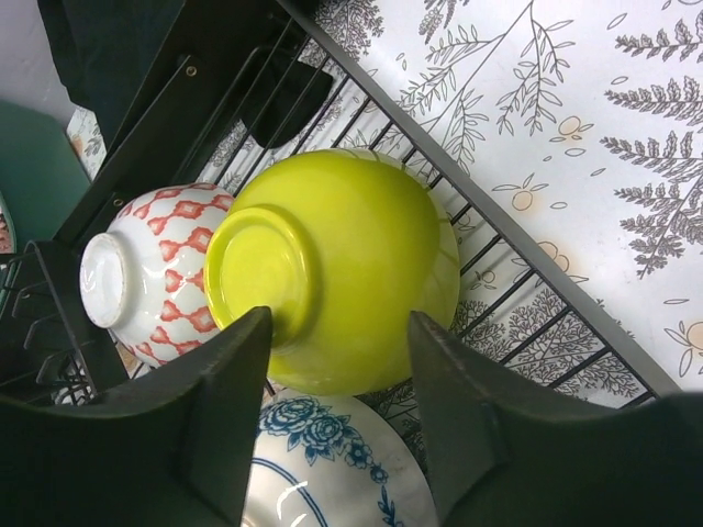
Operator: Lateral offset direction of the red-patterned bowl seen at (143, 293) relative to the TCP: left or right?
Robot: Pretty sure it's left.
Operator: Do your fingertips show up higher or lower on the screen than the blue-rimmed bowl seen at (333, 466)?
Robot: In the photo, the fingertips appear higher than the blue-rimmed bowl seen at (333, 466).
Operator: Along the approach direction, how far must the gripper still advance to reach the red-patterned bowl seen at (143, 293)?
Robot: 4.3 cm more.
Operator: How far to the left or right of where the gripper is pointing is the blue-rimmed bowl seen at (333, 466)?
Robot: Best guess: 0.2 cm left.
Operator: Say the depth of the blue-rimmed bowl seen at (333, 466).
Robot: Maybe 16.7 cm.
